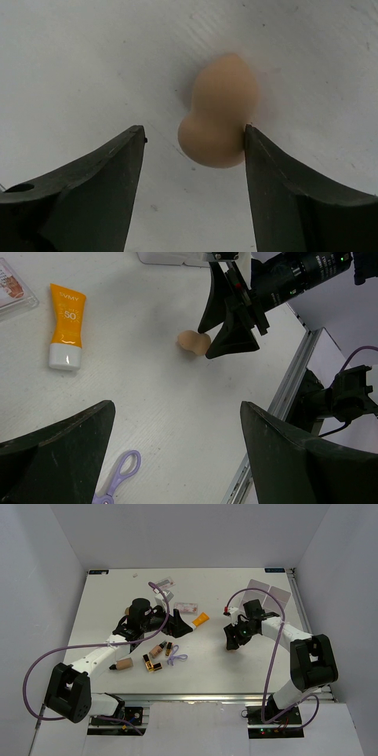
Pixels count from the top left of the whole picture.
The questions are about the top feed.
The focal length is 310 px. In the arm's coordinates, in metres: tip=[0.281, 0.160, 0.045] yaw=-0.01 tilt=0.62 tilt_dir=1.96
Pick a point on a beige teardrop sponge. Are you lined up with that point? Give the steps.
Beige teardrop sponge: pixel (218, 112)
Going straight down, the gripper lands at: (196, 129)
Offset right in the image ≈ 0.010 m
Offset up in the image ≈ 0.008 m
Image right, in the arm's axes = (cos(yaw), sin(yaw)) = (cos(-0.01), sin(-0.01)) = (1.000, -0.010)
Image up, in the arm's axes = (-sin(yaw), cos(yaw)) = (0.010, 1.000)
Move = offset right * image right + offset up * image up = 0.010 * (1.000, -0.010) + 0.008 * (0.010, 1.000) = (0.010, 0.008) m
Goal = tip + move = (0.281, 0.160) + (0.010, 0.008) = (0.291, 0.168) m
Distance to move = sqrt(0.010^2 + 0.008^2) = 0.013 m
Lined up (within 0.02 m)? 0.013 < 0.02, so yes
